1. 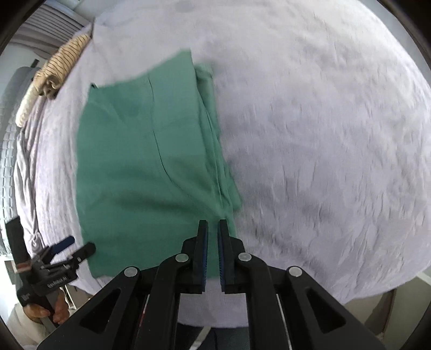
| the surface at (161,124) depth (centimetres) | 16.7 |
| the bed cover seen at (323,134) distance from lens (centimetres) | 14.0 |
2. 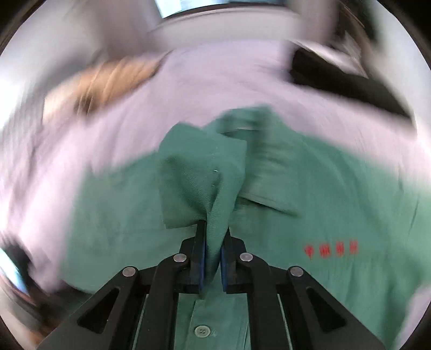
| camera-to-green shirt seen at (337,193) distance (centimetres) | 15.5 |
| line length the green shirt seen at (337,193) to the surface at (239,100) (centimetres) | 24.2 |
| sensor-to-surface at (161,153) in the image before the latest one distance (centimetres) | 16.3 |
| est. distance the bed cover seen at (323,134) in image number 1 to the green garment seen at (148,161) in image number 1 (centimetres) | 18.8 |
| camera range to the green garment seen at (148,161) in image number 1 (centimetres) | 16.7 |
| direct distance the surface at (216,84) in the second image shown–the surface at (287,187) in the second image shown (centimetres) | 32.8 |
